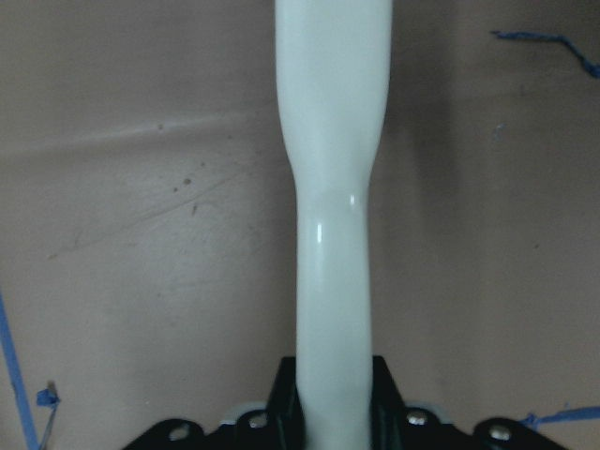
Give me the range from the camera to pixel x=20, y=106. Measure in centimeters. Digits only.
30.2

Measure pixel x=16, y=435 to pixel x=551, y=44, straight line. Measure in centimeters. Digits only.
49.0

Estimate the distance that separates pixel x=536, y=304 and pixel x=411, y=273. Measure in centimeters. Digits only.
9.1

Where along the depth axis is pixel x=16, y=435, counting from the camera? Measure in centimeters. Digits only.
35.0

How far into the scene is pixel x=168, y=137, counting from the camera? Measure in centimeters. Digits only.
30.1

